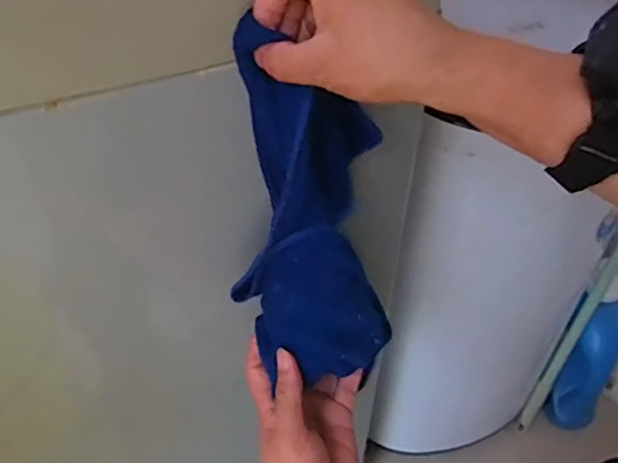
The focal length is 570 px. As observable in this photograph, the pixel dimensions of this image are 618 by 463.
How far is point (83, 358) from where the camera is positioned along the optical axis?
842mm

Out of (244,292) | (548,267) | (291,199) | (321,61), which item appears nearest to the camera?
(321,61)

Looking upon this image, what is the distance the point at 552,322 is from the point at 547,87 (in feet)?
2.52

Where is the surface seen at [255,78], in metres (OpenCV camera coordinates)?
(-0.033, -0.094, 0.355)

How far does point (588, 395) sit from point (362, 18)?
0.93m

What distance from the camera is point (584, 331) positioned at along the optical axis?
0.97m

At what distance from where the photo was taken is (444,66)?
29.1 centimetres

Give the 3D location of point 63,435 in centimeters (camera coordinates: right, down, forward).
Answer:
(-36.3, 30.2, 81.5)

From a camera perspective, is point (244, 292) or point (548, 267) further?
point (548, 267)

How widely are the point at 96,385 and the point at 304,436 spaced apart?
1.908 ft

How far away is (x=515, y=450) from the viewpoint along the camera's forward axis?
1.01m

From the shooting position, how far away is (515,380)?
100.5 cm

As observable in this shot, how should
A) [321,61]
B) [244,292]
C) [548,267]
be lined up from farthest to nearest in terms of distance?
1. [548,267]
2. [244,292]
3. [321,61]

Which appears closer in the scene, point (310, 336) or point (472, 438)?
point (310, 336)

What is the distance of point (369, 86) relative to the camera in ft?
0.99

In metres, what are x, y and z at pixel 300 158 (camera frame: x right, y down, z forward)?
(-0.005, -0.046, 0.363)

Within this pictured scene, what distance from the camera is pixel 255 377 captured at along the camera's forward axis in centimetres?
42.4

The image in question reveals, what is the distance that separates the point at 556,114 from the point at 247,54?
0.18m

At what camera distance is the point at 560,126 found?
29.5 centimetres

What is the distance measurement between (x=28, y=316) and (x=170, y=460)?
307 millimetres

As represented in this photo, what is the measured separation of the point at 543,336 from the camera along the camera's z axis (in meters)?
0.98

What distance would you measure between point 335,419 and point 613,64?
0.29 m

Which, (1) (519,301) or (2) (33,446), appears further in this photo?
(1) (519,301)
